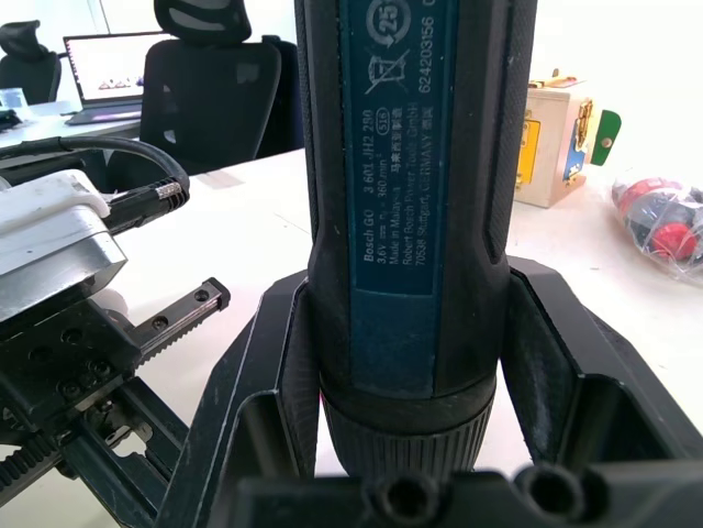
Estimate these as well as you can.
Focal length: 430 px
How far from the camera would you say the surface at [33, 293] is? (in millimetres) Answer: 96 millimetres
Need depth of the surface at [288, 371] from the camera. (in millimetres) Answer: 65 millimetres
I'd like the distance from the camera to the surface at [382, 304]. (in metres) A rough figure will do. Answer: 0.07 metres
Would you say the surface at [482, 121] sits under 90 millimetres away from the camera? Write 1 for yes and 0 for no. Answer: 1
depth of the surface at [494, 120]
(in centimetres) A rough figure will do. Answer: 6 centimetres
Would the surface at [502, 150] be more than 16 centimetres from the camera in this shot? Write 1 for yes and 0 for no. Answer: 0
